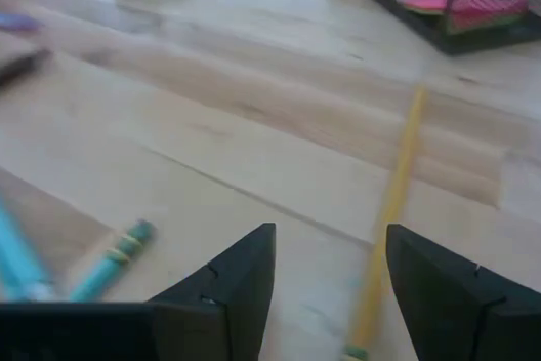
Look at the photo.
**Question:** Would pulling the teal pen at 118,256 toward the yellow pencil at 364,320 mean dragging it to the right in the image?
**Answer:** Yes.

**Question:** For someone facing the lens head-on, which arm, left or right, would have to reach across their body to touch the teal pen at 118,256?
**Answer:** Left.

